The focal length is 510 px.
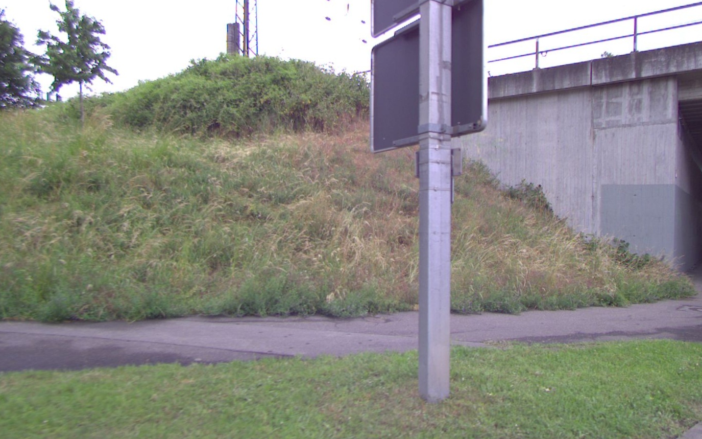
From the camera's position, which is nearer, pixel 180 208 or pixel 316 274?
pixel 316 274

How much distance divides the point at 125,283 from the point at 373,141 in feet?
14.5

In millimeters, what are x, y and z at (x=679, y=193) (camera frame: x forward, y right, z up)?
(13602, 8834, 674)

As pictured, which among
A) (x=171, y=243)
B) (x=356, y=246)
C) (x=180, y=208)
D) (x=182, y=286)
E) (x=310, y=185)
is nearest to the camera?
(x=182, y=286)

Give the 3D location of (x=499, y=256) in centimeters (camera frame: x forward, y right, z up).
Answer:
(1099, 323, -79)

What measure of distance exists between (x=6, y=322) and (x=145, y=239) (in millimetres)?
2815

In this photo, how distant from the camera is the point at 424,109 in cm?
392

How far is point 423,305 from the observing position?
8.08 m

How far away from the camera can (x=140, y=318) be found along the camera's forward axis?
254 inches

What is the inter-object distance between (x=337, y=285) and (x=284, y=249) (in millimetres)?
1913

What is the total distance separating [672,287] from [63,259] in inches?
456

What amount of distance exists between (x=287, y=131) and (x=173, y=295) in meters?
9.89

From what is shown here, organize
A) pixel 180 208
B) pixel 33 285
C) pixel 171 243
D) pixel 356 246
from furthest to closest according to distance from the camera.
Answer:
1. pixel 180 208
2. pixel 171 243
3. pixel 356 246
4. pixel 33 285

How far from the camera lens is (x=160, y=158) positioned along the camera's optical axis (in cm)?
1096

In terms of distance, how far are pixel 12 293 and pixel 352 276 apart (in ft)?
15.6

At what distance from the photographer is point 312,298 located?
23.8ft

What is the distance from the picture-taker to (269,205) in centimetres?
1044

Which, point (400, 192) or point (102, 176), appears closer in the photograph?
point (102, 176)

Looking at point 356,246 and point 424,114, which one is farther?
point 356,246

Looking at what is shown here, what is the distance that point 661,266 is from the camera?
13103mm

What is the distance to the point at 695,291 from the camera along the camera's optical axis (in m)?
11.0

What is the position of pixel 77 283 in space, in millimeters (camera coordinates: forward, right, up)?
(6800, -3664, -834)

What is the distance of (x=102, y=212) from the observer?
30.3ft
